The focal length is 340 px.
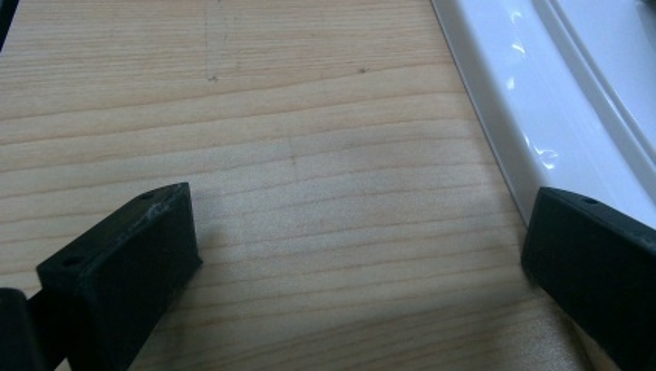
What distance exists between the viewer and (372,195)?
0.10 metres

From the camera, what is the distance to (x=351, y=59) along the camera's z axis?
12.9cm

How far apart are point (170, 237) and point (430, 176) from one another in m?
0.08

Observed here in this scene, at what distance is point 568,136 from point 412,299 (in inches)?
2.90

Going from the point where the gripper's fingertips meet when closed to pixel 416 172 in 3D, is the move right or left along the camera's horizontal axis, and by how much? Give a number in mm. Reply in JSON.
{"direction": "right", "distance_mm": 19}

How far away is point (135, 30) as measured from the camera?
0.14 meters

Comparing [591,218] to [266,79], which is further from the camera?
[266,79]

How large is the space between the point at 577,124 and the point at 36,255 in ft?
0.56

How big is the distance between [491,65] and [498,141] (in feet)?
0.09

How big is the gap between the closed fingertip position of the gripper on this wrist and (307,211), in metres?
0.02

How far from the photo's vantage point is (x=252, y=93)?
0.12 m

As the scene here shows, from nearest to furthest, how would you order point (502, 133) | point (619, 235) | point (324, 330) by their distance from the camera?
point (619, 235)
point (324, 330)
point (502, 133)

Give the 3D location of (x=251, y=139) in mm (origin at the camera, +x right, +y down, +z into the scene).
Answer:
(-26, -16, 114)

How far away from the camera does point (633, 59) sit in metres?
0.12

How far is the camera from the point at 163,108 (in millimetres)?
119

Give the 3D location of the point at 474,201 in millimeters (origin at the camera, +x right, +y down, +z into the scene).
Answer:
(45, 5, 104)

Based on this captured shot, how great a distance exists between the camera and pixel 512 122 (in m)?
0.11

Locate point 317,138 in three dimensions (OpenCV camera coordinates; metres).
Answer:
(-0.003, -0.016, 0.114)

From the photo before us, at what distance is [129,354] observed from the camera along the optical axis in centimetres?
6.4

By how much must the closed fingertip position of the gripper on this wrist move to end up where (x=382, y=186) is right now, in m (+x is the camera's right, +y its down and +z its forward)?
(0.008, -0.007, -0.007)

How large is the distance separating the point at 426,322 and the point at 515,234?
39 mm

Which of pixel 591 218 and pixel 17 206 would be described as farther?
pixel 17 206

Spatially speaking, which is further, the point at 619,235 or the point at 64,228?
the point at 64,228

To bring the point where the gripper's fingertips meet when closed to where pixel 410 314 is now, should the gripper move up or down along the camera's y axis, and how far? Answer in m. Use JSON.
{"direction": "down", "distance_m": 0.027}

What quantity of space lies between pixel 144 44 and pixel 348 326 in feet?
0.42

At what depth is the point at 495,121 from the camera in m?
0.11

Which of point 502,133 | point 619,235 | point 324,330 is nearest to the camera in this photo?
point 619,235
